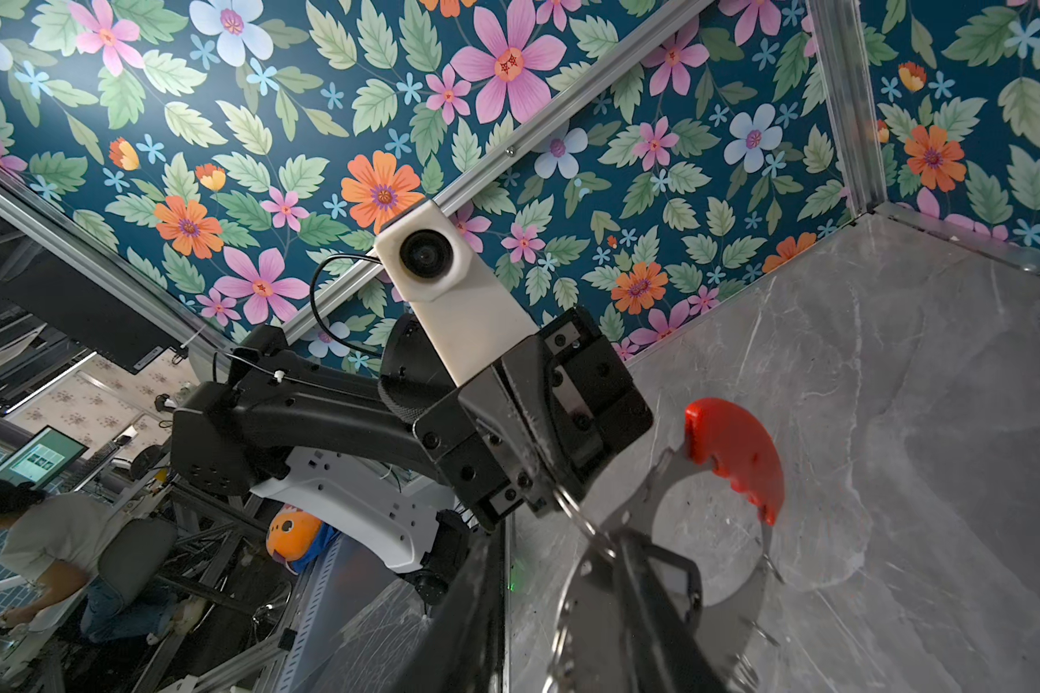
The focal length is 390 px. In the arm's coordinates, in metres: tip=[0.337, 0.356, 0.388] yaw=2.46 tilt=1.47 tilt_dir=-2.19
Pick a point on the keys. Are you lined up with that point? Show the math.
Keys: pixel (579, 517)
Spot straight below the gripper: (584, 588)
Gap right in the picture ≈ 0.002 m
Gap up in the picture ≈ 0.016 m
Picture right, in the arm's axes = (cos(yaw), sin(yaw)) = (cos(2.46), sin(2.46)) = (-0.777, 0.630)
Picture up, in the arm's axes = (-sin(yaw), cos(yaw)) = (-0.630, -0.777)
Move = gap right × picture right + gap up × picture up = 0.002 × (-0.777, 0.630) + 0.016 × (-0.630, -0.777) = (-0.012, -0.011) m
Target = tip + move = (0.337, 0.356) + (-0.012, -0.011) = (0.325, 0.345) m
Length of the move = √((-0.012)² + (-0.011)²) = 0.016 m
Lined up (within 0.02 m)? 0.016 < 0.02, so yes
